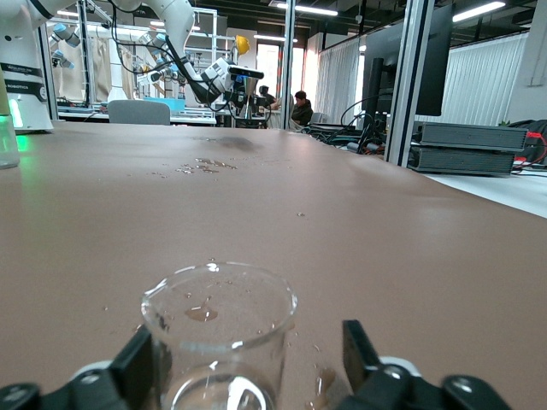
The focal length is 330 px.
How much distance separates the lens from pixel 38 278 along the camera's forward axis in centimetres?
22.7

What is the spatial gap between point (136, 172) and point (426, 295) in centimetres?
49.2

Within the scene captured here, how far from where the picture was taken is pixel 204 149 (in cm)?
87.8

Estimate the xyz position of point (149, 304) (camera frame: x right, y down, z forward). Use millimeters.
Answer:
(-77, 61, 203)

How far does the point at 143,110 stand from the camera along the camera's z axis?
8.276ft

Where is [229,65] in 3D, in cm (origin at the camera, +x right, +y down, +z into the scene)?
(-14.0, -43.1, 100.5)

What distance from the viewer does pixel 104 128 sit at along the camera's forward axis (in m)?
1.357

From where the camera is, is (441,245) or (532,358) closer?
(532,358)

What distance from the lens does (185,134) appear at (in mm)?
1255

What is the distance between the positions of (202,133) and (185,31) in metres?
0.462

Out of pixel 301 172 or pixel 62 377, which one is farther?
pixel 301 172

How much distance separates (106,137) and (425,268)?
40.29 inches

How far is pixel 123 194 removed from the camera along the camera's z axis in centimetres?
43.8

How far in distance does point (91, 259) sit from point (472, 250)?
34.3cm

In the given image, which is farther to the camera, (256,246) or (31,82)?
(31,82)

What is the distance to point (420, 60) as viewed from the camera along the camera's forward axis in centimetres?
68.1

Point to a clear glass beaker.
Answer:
(220, 329)

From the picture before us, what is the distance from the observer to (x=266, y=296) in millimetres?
223
